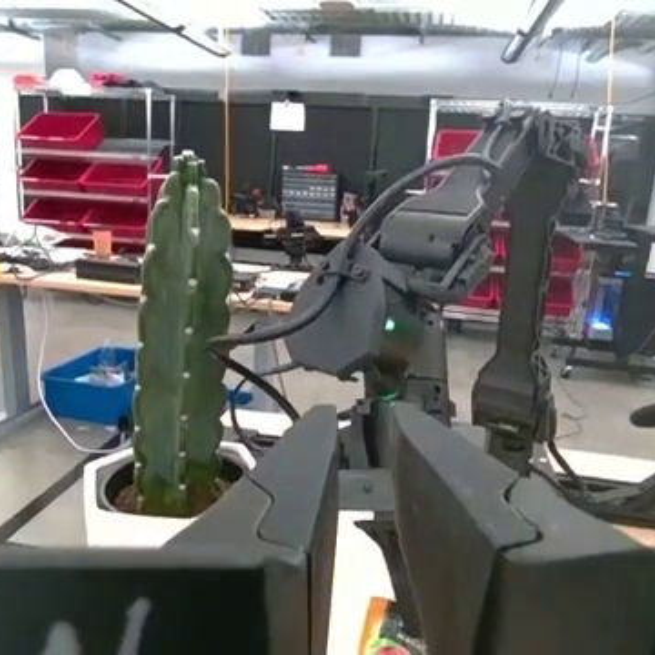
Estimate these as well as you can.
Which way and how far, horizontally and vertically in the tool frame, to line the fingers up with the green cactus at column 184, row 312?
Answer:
9.3 cm left and 6.2 cm down
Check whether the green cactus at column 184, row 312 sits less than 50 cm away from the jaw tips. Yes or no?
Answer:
yes
